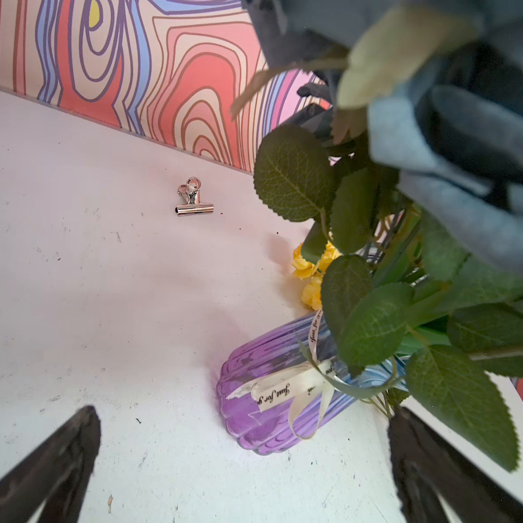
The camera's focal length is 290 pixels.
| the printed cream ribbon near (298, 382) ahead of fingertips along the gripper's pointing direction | 7.5 centimetres |
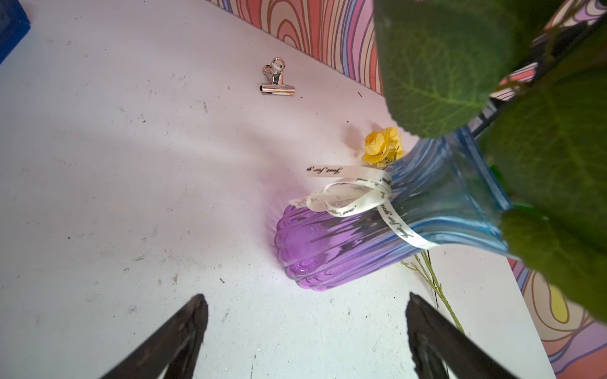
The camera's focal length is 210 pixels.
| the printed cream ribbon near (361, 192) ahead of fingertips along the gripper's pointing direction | 7.6 centimetres |
